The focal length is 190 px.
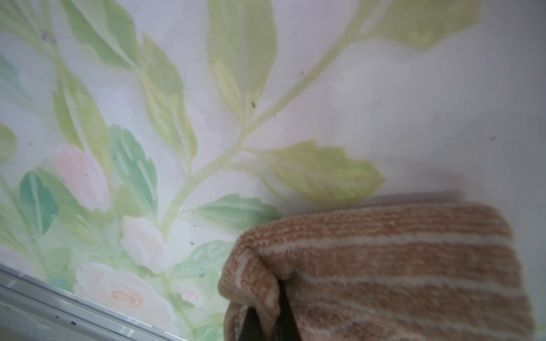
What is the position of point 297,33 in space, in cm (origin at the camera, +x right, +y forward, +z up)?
(1.0, 6.4, 4.4)

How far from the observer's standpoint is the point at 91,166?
10.5cm

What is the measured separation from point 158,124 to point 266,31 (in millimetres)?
59

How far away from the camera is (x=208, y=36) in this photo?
0.069m

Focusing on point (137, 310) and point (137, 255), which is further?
point (137, 310)

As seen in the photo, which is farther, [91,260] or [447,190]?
[91,260]

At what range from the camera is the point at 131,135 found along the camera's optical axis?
3.64 inches

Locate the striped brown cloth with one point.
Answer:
(384,266)

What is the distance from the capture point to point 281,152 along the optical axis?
0.083m

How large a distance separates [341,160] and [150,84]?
8.6cm

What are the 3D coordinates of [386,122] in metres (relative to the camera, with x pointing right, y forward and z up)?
(0.044, 0.071, 0.018)

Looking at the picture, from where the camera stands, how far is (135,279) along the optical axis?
0.144 m

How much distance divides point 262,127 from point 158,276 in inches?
5.07

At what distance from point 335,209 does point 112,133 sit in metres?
0.114

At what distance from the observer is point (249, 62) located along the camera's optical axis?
71 millimetres

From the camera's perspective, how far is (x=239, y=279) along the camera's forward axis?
80mm

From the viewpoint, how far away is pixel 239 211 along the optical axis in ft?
0.332

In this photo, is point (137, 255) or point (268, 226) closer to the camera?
point (268, 226)
